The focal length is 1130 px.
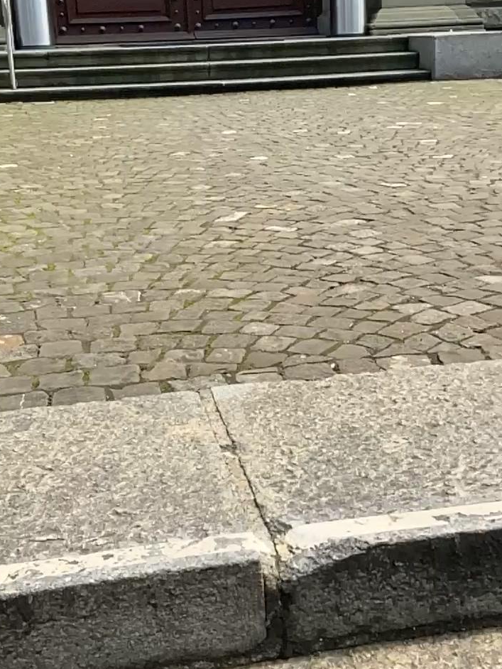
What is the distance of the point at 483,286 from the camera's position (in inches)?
113

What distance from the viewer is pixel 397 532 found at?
1.53 metres

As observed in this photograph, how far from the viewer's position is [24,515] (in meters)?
1.68

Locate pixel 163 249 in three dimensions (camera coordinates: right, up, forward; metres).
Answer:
(-0.27, 0.26, 3.46)

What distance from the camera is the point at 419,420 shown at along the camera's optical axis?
6.49 ft

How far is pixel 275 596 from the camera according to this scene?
1.48 meters

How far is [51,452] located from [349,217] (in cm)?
209

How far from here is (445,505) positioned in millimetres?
1622

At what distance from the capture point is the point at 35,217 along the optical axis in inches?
160

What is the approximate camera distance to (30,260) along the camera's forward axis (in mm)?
3394

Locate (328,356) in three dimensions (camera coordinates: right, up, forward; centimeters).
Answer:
(16, -4, 236)

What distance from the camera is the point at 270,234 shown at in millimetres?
3616

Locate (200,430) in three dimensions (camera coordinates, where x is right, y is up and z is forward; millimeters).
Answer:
(-87, -165, 1962)
